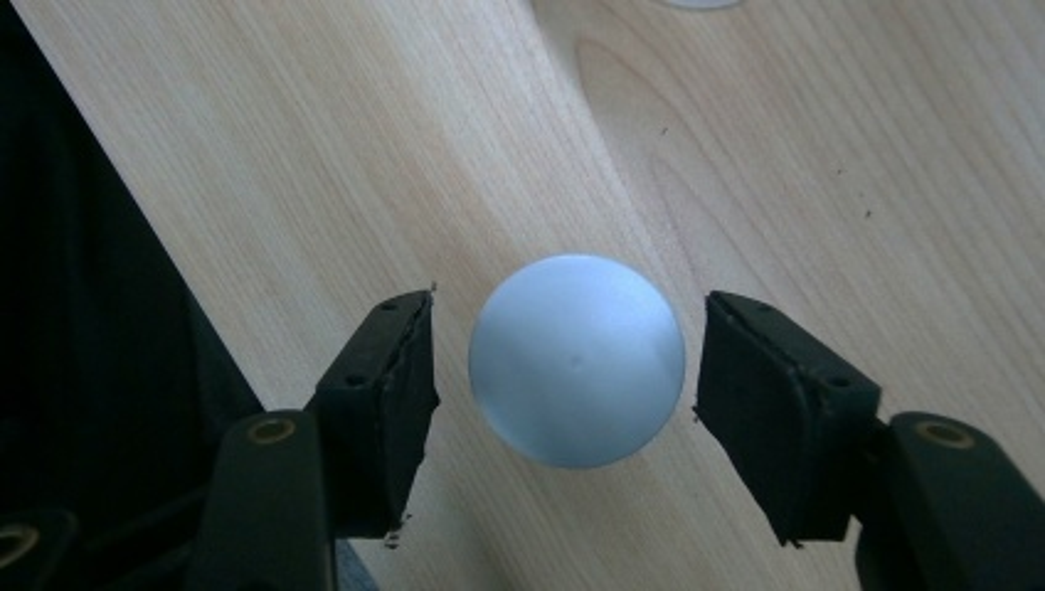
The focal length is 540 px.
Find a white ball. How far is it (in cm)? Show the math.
Location: (577, 345)
Opposite edges: (469, 360), (683, 360)
Apparent size = 683 − 469 = 214 px
True size ≈ 4.0 cm
Depth = focal length × true size ÷ apparent size = 540 × 4.0 ÷ 214 = 10.1 cm
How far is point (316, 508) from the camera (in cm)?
5.5
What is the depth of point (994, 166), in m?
0.15
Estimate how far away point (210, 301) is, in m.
0.15
